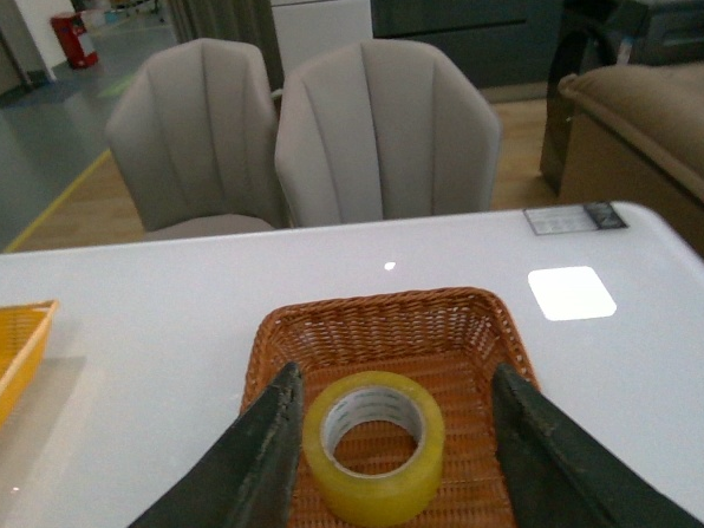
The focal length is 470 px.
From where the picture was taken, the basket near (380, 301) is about 47.5 cm away.
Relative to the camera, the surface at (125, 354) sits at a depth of 56.3 cm.
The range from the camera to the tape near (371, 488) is 33.4 cm.
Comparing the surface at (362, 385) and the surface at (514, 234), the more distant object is the surface at (514, 234).
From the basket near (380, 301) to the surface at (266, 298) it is 20.6 cm.
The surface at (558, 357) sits 49.0 cm from the camera.
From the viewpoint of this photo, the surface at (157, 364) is 54.6 cm away.
